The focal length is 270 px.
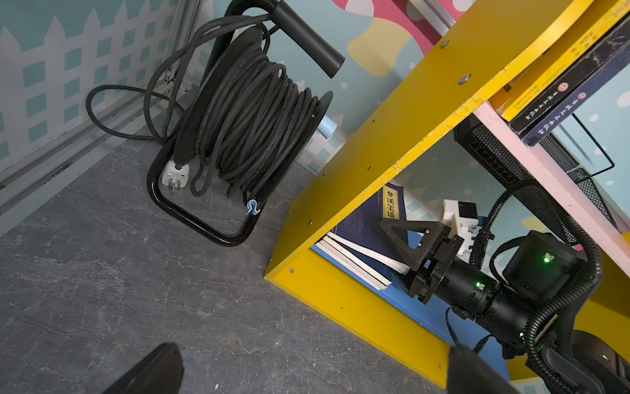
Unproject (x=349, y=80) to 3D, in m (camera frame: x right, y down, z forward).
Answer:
(0.078, -0.249, 0.634)

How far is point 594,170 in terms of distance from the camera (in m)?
0.632

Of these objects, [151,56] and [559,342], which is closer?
[559,342]

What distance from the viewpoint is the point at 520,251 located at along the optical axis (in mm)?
304

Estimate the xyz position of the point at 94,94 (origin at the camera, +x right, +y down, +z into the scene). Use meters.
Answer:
(-0.382, -0.165, 0.469)

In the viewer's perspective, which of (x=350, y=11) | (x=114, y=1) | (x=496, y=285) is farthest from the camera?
(x=350, y=11)

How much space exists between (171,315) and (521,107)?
1.496 feet

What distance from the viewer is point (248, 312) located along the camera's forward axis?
433mm

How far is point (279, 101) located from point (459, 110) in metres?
0.222

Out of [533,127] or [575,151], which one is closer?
[533,127]

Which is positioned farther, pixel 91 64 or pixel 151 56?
pixel 151 56

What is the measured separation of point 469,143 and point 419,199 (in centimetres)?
32.7

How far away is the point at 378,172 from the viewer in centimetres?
31.8

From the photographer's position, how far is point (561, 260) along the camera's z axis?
273 millimetres

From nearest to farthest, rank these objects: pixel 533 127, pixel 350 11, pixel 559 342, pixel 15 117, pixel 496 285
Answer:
1. pixel 533 127
2. pixel 559 342
3. pixel 496 285
4. pixel 15 117
5. pixel 350 11

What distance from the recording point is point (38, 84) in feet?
1.176

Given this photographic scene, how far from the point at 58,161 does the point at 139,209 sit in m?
0.131

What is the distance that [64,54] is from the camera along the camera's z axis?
37.2 cm

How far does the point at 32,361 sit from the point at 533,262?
1.744 ft

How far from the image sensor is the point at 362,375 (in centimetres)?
49.7

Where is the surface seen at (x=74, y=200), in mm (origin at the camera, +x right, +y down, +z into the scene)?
(-335, 4, 371)

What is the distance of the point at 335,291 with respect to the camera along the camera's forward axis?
55.4 centimetres

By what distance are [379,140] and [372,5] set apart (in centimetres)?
32.6
